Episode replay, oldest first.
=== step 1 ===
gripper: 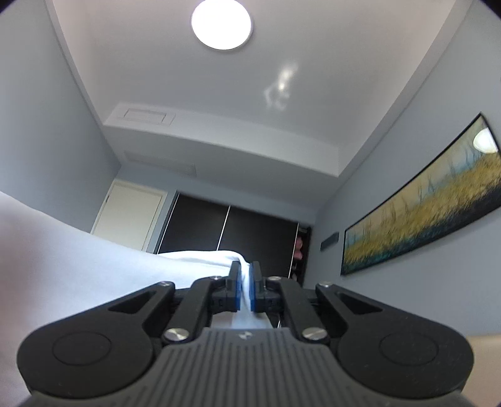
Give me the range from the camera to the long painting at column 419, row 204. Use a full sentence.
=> As far as I can tell, the long painting at column 419, row 204 is 0.99 m from the camera.
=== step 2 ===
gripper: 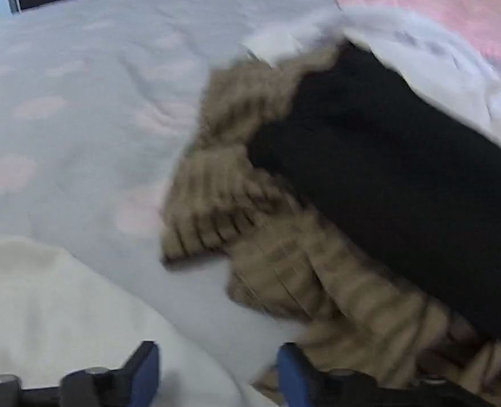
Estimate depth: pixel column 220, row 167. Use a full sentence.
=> The depth of pixel column 220, row 167 is 0.27 m.
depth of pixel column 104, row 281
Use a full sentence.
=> From the viewpoint of this photo, pixel column 104, row 281 is 0.26 m away.
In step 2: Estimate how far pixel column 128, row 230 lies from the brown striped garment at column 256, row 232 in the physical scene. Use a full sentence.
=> The straight-line distance between the brown striped garment at column 256, row 232 and pixel column 128, row 230 is 0.10 m.
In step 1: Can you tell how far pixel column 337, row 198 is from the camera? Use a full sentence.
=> The estimated depth of pixel column 337, row 198 from the camera is 2.43 m.
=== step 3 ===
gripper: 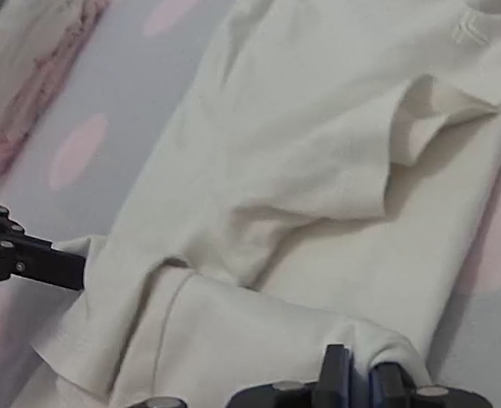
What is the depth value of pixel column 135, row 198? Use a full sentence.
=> The camera's distance to pixel column 135, row 198 comes out to 0.35 m.
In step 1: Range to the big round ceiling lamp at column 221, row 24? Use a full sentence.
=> The camera depth at the big round ceiling lamp at column 221, row 24 is 1.36 m.
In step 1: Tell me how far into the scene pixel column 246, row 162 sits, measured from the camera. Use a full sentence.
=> Pixel column 246, row 162 is at a depth of 2.47 m.
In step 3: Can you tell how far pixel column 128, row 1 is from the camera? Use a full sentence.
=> The distance between the lens and pixel column 128, row 1 is 0.60 m.
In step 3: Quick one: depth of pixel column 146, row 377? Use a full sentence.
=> Pixel column 146, row 377 is at a depth of 0.25 m.
